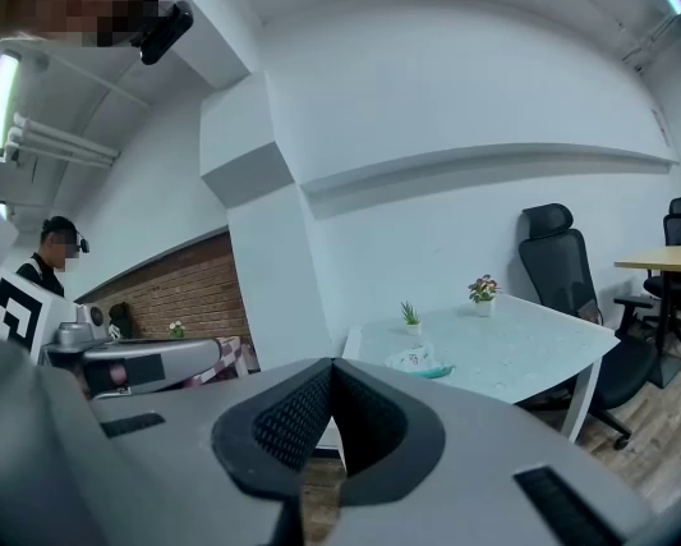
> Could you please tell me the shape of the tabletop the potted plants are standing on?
The tabletop looks roughly rectangular, with its edges curved by the wide-angle lens.
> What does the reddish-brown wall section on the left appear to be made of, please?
It appears to be brick.
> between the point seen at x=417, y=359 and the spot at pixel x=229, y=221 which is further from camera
The spot at pixel x=229, y=221 is the more distant one.
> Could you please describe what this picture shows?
A wide-angle view over a grey gripper shows a white-walled room with a pale table holding two small potted plants, black office chairs, and a person wearing a head-mounted device on the left.
